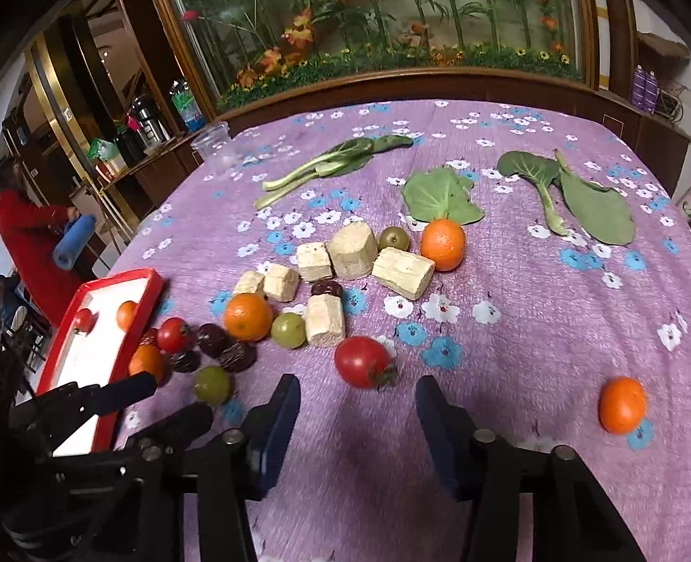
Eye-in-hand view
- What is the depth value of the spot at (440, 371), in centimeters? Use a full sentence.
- The distance from the camera to the spot at (440, 371) is 15.6 centimeters.
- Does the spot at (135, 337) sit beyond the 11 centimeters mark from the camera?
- yes
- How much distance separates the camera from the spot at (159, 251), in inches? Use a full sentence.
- Along the camera's viewing axis, the spot at (159, 251) is 14.2 inches out.
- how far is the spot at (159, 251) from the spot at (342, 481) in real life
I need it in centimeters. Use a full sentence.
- The estimated distance from the spot at (159, 251) to the spot at (342, 481) is 39.1 centimeters.
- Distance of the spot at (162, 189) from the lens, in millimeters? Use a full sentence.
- In this image, the depth of the spot at (162, 189) is roughly 1391 millimeters.
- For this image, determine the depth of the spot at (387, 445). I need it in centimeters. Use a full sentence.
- The spot at (387, 445) lies at roughly 13.6 centimeters from the camera.
